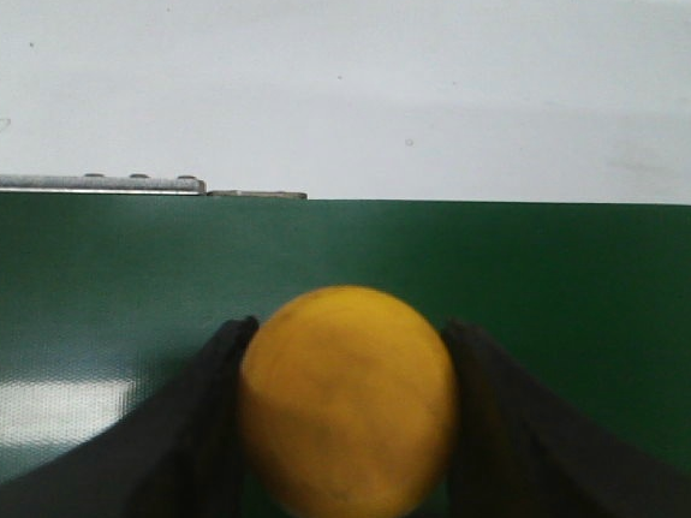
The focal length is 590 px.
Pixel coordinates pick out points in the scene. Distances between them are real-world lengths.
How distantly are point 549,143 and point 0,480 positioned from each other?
10.54 inches

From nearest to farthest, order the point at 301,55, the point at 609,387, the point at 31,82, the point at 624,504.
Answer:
the point at 624,504 < the point at 609,387 < the point at 31,82 < the point at 301,55

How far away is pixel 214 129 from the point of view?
265mm

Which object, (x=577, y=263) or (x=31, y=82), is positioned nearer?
(x=577, y=263)

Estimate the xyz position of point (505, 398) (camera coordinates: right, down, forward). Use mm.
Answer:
(24, 21, 90)

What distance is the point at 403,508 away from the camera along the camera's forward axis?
0.10 metres

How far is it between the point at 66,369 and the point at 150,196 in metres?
0.06

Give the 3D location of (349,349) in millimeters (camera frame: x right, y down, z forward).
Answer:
(1, 15, 102)

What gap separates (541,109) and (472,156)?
4.9cm

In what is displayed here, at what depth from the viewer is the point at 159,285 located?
0.18 metres

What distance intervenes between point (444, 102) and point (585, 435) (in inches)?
9.31

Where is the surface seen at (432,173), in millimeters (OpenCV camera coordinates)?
(42, -41, 282)

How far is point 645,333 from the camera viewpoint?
0.21m

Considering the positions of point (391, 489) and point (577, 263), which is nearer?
point (391, 489)

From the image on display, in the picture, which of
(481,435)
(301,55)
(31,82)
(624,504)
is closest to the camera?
(624,504)

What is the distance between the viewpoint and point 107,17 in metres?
0.27

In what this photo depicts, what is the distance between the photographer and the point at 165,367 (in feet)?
0.57

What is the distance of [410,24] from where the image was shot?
29.9 centimetres

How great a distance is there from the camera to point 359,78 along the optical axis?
0.939 ft

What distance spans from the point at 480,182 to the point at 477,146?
0.063 feet

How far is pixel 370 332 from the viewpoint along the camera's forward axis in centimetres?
10.4

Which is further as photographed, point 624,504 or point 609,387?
point 609,387

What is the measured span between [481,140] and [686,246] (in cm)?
10.8
